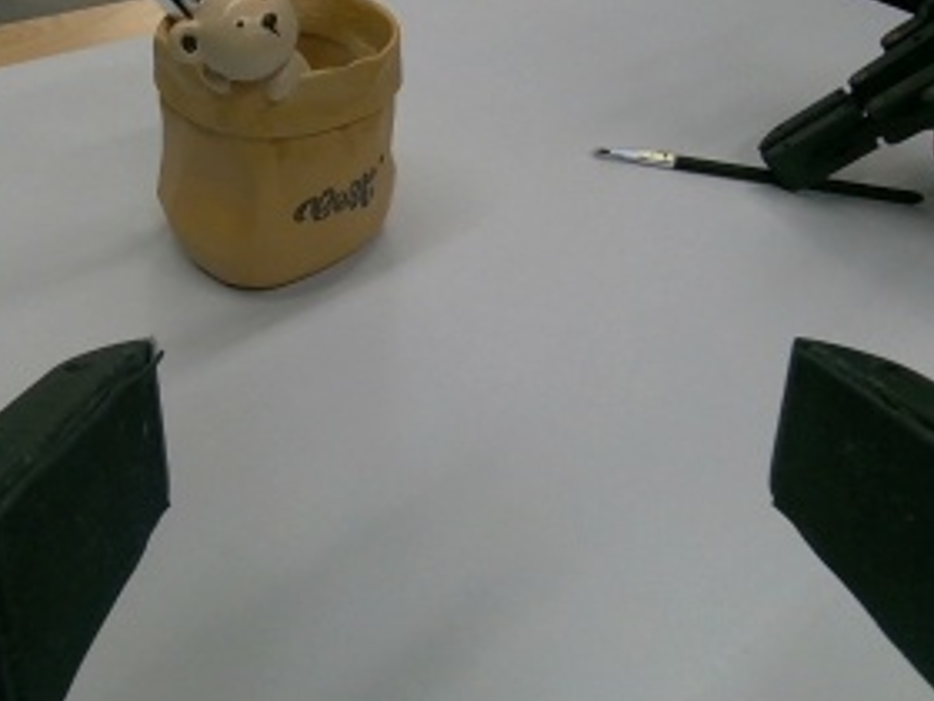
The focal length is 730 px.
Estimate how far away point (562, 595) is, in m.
0.186
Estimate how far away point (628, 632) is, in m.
0.180
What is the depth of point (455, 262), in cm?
27.5
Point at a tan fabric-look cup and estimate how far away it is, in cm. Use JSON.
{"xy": [278, 165], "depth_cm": 22.1}
